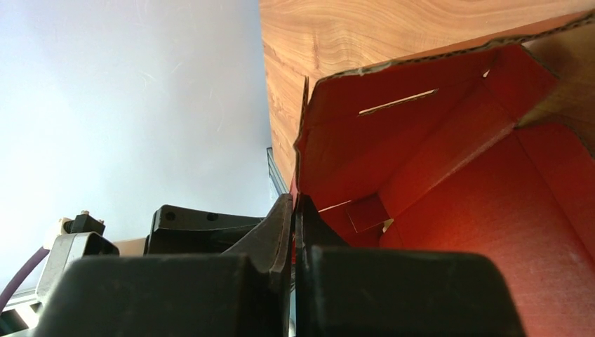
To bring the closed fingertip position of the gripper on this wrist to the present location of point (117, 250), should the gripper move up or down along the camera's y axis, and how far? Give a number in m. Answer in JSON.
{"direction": "down", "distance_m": 0.047}

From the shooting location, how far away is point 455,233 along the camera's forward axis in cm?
15.2

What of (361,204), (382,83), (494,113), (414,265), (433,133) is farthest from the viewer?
(361,204)

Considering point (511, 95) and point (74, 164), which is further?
point (74, 164)

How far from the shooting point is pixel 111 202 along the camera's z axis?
728 millimetres

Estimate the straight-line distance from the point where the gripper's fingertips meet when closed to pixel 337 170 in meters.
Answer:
0.032

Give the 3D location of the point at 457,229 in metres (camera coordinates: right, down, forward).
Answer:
(0.082, 0.031, 0.150)

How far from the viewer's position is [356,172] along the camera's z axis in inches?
6.39

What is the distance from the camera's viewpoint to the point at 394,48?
0.182 m

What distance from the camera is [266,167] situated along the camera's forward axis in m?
0.792

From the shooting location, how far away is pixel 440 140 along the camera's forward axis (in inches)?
5.94

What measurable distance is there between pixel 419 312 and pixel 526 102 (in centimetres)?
11.5

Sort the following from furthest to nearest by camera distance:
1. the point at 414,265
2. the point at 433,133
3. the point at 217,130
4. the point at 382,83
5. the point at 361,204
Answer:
the point at 217,130 → the point at 361,204 → the point at 433,133 → the point at 382,83 → the point at 414,265

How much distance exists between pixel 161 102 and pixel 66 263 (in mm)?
527

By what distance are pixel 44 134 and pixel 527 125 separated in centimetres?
79.5

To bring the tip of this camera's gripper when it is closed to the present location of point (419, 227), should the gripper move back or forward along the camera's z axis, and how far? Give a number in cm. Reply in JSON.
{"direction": "forward", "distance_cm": 3.1}

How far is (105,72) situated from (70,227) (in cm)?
50.9

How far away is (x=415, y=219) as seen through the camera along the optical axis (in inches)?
7.21

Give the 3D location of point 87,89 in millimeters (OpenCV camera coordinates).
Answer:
(-419, -156, 603)

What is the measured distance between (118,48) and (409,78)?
25.48 inches

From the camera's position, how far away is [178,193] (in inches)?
29.97

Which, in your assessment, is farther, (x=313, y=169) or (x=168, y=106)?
(x=168, y=106)

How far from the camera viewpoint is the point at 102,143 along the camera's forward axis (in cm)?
65.9

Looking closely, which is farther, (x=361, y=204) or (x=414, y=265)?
(x=361, y=204)

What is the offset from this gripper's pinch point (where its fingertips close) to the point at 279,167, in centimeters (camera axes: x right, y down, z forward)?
(-2.6, -1.7, 50.7)

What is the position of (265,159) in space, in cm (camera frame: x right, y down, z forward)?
(-7.4, -2.0, 77.9)

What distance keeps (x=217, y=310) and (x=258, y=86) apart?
689 millimetres
